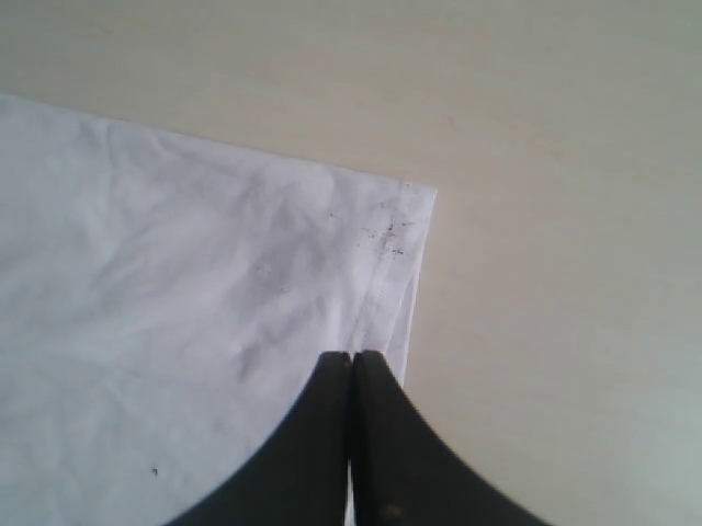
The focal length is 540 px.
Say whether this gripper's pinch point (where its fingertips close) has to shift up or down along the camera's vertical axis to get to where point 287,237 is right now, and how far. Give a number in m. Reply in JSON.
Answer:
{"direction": "up", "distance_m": 0.035}

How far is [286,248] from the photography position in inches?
11.45

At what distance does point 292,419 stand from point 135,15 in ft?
0.962

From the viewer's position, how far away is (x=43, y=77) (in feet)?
0.978

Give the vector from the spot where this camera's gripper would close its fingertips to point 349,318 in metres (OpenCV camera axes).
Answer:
(0.000, 0.008, 0.167)

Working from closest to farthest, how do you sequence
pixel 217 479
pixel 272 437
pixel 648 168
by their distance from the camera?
pixel 272 437 < pixel 217 479 < pixel 648 168

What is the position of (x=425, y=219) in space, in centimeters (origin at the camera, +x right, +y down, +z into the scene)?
(4.2, -1.3, 29.9)

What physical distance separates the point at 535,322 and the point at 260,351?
14.8 centimetres

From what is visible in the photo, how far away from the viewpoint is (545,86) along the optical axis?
32.0 cm

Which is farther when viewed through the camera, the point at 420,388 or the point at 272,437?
the point at 420,388

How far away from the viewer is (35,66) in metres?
0.299

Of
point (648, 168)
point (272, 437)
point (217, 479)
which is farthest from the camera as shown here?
point (648, 168)

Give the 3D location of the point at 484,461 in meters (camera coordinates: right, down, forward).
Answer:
(0.069, 0.113, 0.280)

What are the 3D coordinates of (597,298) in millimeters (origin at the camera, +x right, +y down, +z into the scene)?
(136, 31, 299)

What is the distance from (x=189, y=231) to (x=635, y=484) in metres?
0.269

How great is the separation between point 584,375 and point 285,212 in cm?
18.3

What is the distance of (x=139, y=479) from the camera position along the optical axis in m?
0.266

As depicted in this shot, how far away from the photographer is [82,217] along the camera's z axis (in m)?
0.287

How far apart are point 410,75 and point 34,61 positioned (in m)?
0.209

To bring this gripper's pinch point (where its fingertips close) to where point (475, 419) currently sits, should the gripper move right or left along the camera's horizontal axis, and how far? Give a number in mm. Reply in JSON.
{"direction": "right", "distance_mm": 66}

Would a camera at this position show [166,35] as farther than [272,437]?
Yes

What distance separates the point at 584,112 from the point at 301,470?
0.304m

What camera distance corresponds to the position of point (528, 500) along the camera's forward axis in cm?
27.8

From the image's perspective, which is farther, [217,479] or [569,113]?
[569,113]

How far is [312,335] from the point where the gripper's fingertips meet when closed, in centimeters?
16.6

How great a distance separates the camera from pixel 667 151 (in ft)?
1.045

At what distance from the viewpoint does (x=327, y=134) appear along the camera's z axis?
0.998ft
